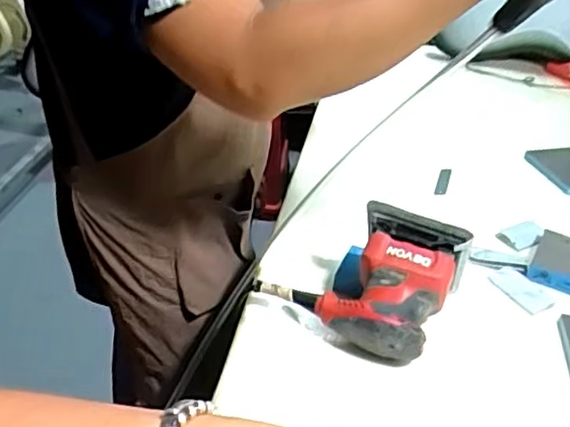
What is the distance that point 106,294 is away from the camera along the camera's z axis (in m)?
0.837

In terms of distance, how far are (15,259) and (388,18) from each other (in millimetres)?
1842

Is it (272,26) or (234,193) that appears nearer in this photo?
(272,26)

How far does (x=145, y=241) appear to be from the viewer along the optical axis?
0.771m

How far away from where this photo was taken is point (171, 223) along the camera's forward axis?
0.759 metres

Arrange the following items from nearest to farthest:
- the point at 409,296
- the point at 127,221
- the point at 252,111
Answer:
the point at 252,111, the point at 409,296, the point at 127,221

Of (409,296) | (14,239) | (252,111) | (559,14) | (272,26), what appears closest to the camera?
(272,26)

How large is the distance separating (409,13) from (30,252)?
183.4cm

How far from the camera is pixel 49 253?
2055mm

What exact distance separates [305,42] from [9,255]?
1.820 meters

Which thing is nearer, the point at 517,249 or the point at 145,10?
the point at 145,10

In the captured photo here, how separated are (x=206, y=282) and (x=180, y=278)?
0.120 feet

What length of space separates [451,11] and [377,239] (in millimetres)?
248

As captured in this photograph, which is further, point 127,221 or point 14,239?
point 14,239

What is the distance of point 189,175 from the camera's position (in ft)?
2.566

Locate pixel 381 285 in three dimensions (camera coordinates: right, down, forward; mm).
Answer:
(98, 74, 639)

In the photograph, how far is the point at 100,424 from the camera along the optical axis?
0.740 feet

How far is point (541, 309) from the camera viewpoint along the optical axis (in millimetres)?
729

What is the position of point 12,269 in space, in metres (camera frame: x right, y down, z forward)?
(-0.868, 0.179, 2.027)

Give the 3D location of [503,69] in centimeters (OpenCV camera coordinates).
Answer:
(45.8, -30.2, 130.8)

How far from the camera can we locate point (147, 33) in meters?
0.526

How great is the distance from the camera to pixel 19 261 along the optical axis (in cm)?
203.2

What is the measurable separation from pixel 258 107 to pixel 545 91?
0.959 meters
